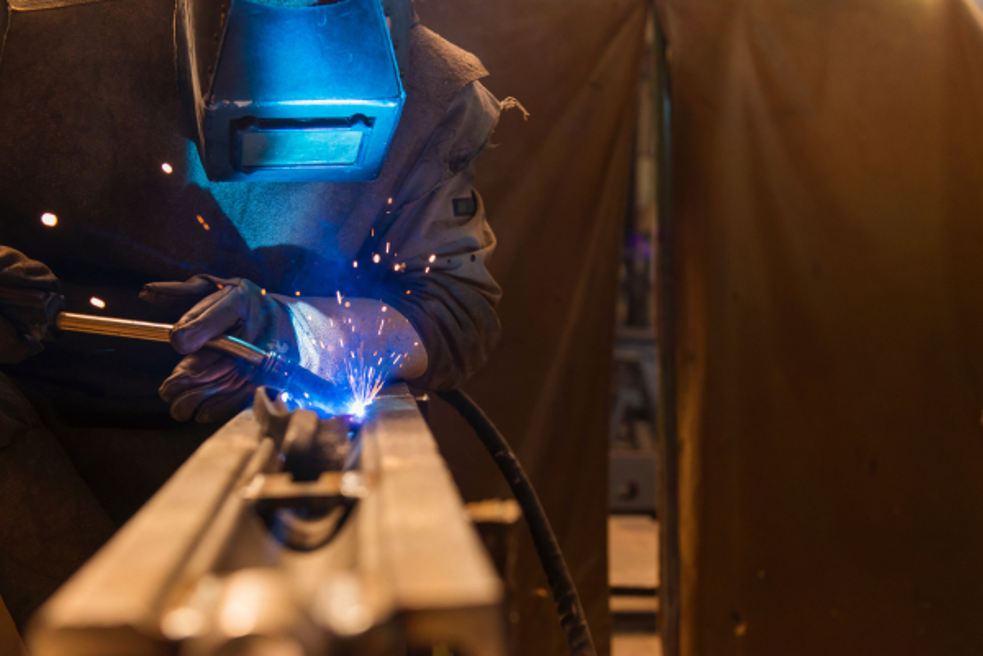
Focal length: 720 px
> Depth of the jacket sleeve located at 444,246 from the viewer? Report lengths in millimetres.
About 871 mm.
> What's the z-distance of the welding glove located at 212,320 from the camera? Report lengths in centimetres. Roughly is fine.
About 65 cm.
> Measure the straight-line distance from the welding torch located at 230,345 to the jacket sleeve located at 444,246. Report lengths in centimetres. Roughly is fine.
About 30 cm.
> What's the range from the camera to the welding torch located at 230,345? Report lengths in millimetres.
About 665 mm.
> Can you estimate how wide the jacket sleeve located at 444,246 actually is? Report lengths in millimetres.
About 150 mm.
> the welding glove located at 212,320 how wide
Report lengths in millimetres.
About 143 mm.
